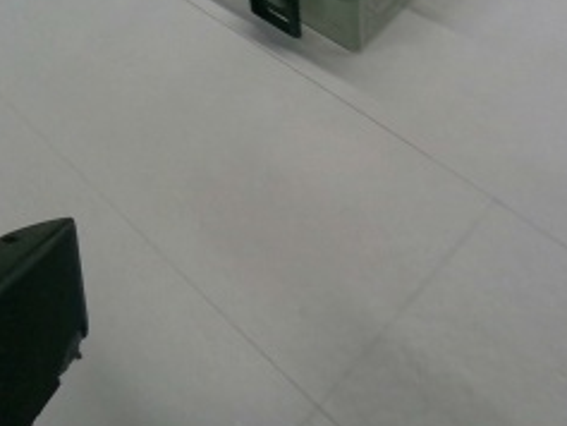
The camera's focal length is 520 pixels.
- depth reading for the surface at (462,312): 16.6cm
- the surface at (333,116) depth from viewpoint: 20.5cm
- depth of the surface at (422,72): 20.7cm
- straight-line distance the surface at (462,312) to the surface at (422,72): 9.7cm
